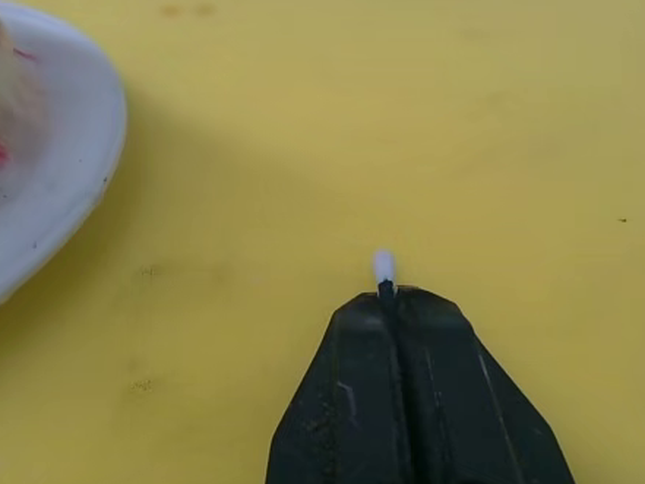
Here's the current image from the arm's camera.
Q1. Give me the range from the camera to the match at (383, 268). Report lengths in mm.
A1. 112mm

Q2. please estimate depth for point (129, 455)
Report lengths in mm.
A2. 86mm

Q3. Looking at this photo, what's the depth of point (106, 357) (mm)?
A3. 98mm

Q4. what's the real distance the match at (383, 268) to point (318, 414)
Report lengths in mm.
A4. 47mm

Q5. Estimate depth: point (318, 414). Report lengths in mm.
A5. 69mm

